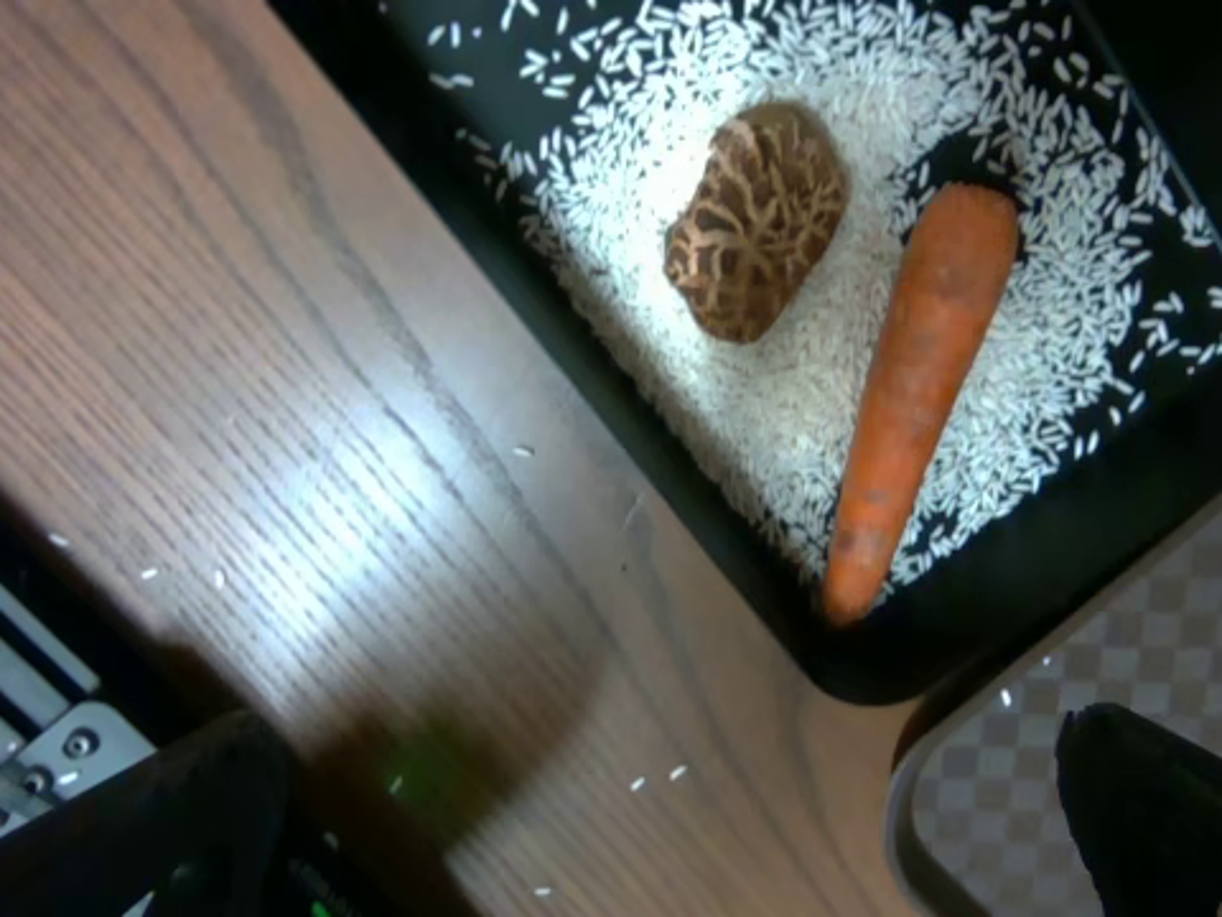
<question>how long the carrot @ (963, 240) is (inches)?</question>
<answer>5 inches.</answer>
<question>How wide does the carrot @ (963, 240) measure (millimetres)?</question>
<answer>24 millimetres.</answer>
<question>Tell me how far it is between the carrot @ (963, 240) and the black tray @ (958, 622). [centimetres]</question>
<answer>12 centimetres.</answer>
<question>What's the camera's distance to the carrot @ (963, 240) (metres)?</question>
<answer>0.22 metres.</answer>
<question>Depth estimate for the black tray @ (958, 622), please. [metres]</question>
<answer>0.26 metres.</answer>
